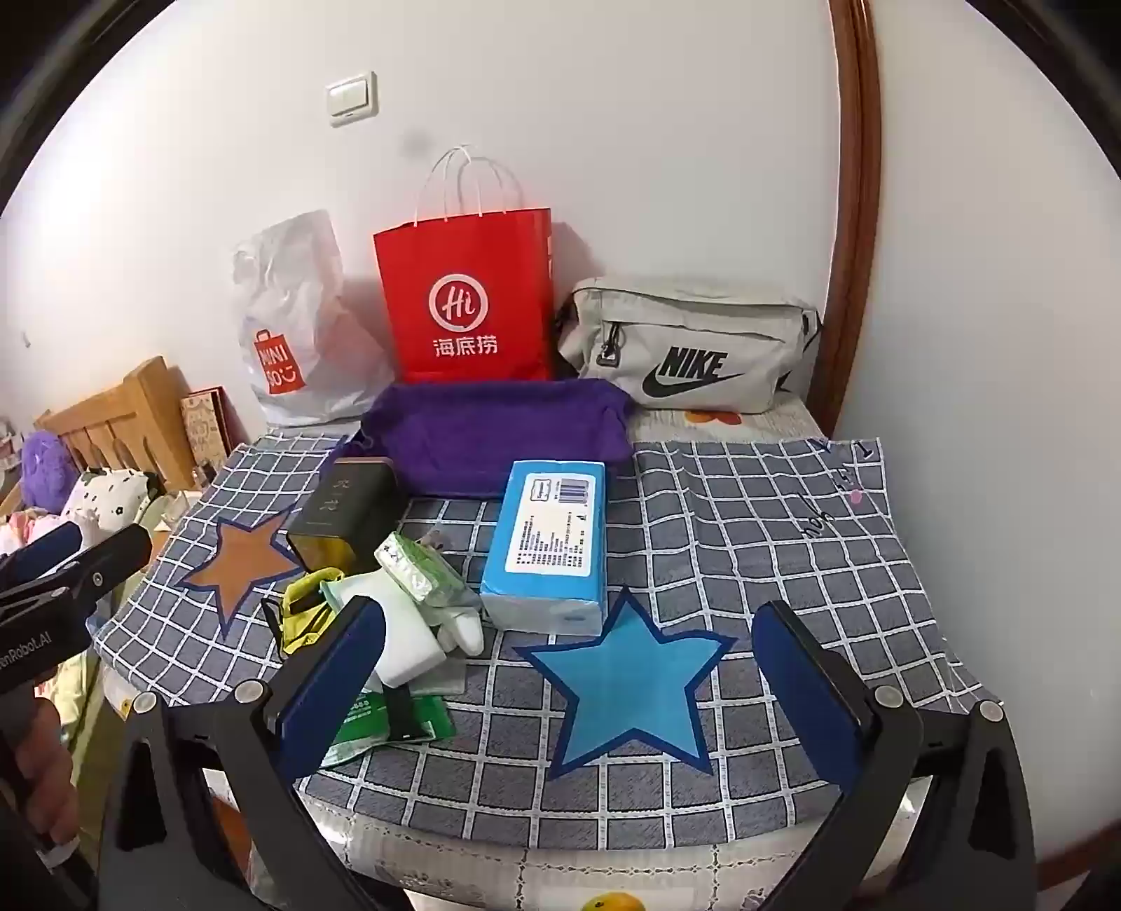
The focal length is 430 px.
Answer true or false: the grey Nike bag @ <679, 343> would be the longer one if set beside the blue tissue pack.

true

If the blue tissue pack were used as a stand-in for the size of the grey Nike bag @ <679, 343>, would that underestimate or overestimate the size of the grey Nike bag @ <679, 343>?

underestimate

